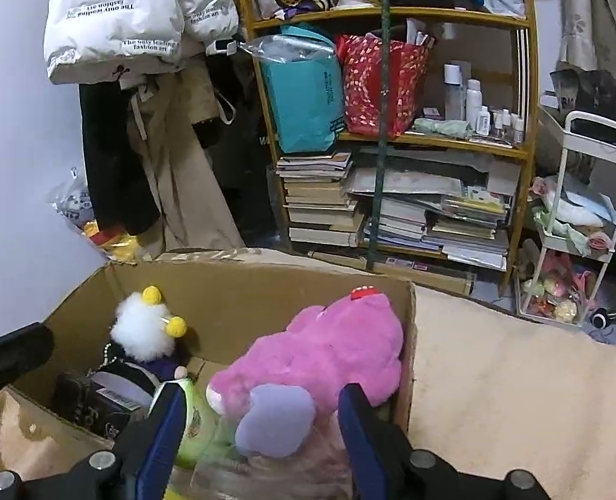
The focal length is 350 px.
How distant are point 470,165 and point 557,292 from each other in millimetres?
411

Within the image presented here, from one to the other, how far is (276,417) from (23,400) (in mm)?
151

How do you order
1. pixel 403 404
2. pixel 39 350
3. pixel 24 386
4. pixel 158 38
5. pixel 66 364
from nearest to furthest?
pixel 39 350 → pixel 403 404 → pixel 24 386 → pixel 66 364 → pixel 158 38

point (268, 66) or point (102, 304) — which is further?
point (268, 66)

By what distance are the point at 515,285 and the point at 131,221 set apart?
1.102 metres

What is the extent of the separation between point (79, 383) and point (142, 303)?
8.4 centimetres

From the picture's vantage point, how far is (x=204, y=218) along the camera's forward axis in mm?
1025

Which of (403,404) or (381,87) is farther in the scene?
(381,87)

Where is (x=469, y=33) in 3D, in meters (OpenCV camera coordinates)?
(0.487, -0.646, 0.822)

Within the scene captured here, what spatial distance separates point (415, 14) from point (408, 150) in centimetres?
35.9

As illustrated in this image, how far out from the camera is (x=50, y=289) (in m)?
0.941

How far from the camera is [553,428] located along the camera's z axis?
21.1 centimetres

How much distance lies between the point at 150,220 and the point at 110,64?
1.574 feet

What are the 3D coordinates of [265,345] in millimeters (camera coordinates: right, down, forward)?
(-22, 49, 179)

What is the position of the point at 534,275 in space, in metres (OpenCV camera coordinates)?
(0.558, 0.041, 0.740)

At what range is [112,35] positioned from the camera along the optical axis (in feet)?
1.636

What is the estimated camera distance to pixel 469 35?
82.5 centimetres

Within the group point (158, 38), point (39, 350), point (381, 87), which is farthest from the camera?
point (381, 87)

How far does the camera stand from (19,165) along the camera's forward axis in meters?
0.781

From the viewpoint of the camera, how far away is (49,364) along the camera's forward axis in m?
0.200

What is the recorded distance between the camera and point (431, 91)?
88.6 cm

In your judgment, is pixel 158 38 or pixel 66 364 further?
pixel 158 38

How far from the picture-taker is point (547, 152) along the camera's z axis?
74.4 cm
